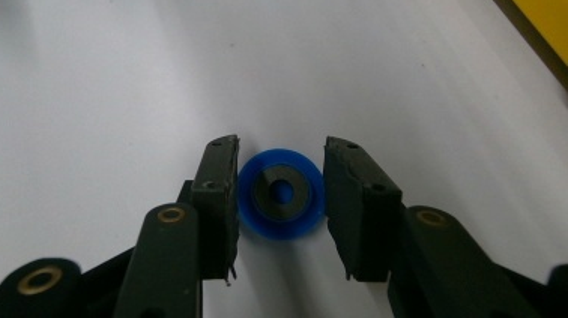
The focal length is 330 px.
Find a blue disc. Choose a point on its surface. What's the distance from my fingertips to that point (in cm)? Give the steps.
Where the fingertips would meet: pixel (274, 156), depth ≈ 11.2 cm
Blue disc: pixel (281, 188), depth ≈ 8.8 cm
Ahead = object depth − fingertip depth = 8.8 − 11.2 = -2.4 cm
Right of the fingertips ≈ 0.0 cm
Down from the fingertips ≈ 0.7 cm
Total distance = √(ahead² + right² + down²) = √((-2.4)² + 0.0² + 0.7²) = 2.5 cm
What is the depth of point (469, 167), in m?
0.115
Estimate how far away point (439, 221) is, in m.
0.064
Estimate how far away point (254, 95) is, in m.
0.126
